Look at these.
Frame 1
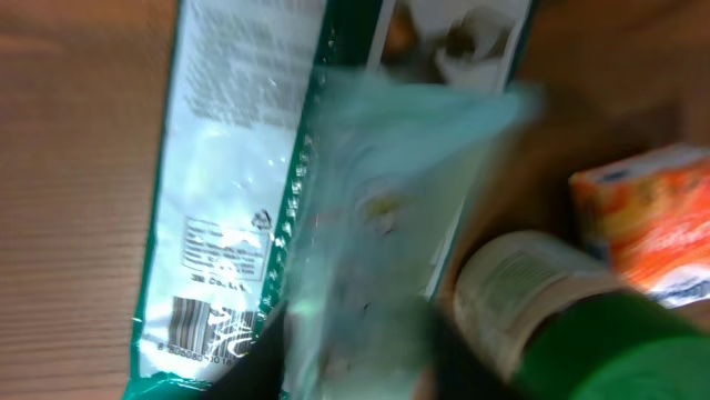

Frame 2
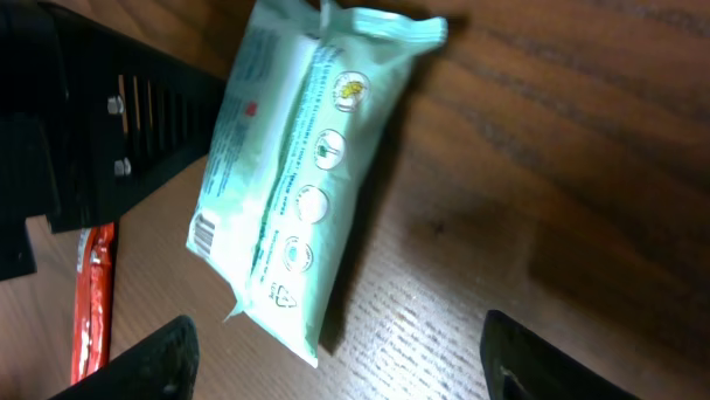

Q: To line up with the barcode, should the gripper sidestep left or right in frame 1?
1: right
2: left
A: 2: left
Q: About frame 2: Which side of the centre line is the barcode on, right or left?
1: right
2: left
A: 2: left
